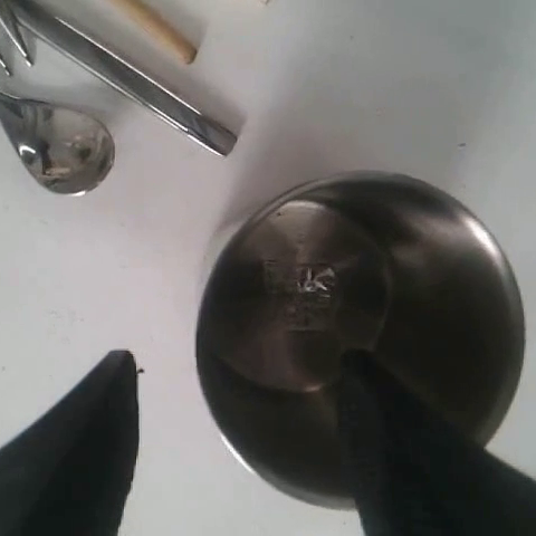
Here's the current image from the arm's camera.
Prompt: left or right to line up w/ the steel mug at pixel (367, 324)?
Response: Horizontally, the steel mug at pixel (367, 324) is offset from the gripper to the right.

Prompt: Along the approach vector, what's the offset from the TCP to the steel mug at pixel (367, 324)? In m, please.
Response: The approach depth from the fingertips to the steel mug at pixel (367, 324) is about 0.083 m.

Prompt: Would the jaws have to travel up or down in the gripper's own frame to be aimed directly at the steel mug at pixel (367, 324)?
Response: To aim directly at the steel mug at pixel (367, 324), the end effector must shift, in its own frame, down.

